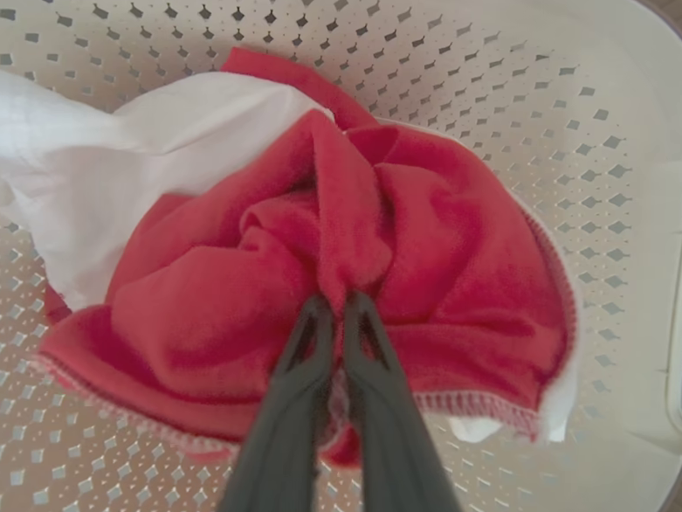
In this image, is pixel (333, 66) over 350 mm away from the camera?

no

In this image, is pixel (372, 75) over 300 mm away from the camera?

no

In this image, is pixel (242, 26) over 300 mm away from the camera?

no

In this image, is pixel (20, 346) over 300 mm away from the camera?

no

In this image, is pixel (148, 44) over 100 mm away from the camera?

yes

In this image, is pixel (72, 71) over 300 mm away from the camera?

no

